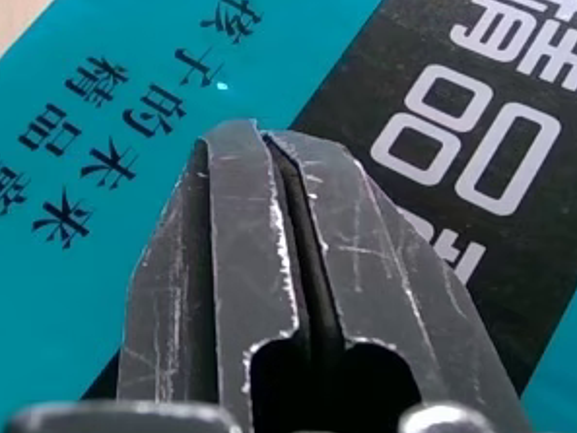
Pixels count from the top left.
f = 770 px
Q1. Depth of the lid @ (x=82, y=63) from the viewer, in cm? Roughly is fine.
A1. It's 13 cm away.

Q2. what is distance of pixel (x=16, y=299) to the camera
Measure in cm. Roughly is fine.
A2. The camera is 12 cm from pixel (x=16, y=299).

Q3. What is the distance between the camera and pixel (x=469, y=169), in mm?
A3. It's 122 mm away.

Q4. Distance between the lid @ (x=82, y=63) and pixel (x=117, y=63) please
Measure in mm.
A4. About 7 mm apart.

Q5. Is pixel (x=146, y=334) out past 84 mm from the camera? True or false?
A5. false

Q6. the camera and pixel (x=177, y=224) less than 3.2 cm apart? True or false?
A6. false

